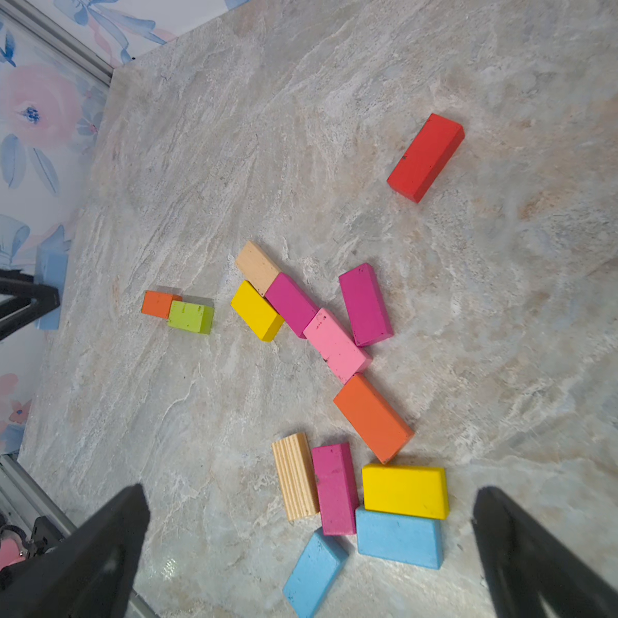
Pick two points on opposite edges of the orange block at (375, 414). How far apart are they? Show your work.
Real size ≈ 3.3 cm
Opposite edges: (356, 431), (388, 403)
Size in the image = √((388 − 356)² + (431 − 403)²) = 43 px
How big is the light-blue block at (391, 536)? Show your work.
Real size ≈ 6.0 cm
Opposite edges: (356, 531), (442, 545)
Size in the image = √((442 − 356)² + (545 − 531)²) = 87 px
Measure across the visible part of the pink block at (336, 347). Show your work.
Real size ≈ 6.1 cm
Opposite edges: (312, 320), (358, 372)
Size in the image = √((358 − 312)² + (372 − 320)²) = 69 px
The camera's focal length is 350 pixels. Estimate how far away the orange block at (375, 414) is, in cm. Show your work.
Depth = focal length × real size ÷ size in the image = 350 × 3.3 ÷ 43 = 26.9 cm
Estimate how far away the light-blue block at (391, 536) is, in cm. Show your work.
Depth = focal length × real size ÷ size in the image = 350 × 6.0 ÷ 87 = 24.1 cm
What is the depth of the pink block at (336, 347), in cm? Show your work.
Depth = focal length × real size ÷ size in the image = 350 × 6.1 ÷ 69 = 30.9 cm
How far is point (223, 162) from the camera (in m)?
0.443
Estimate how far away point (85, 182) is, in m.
0.651
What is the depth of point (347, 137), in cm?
35.1
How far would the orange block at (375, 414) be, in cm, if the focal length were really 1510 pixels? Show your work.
Depth = focal length × real size ÷ size in the image = 1510 × 3.3 ÷ 43 = 115.9 cm
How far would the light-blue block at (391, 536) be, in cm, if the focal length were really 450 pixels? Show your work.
Depth = focal length × real size ÷ size in the image = 450 × 6.0 ÷ 87 = 31.0 cm
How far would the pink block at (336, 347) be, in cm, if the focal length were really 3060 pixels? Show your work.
Depth = focal length × real size ÷ size in the image = 3060 × 6.1 ÷ 69 = 270.5 cm
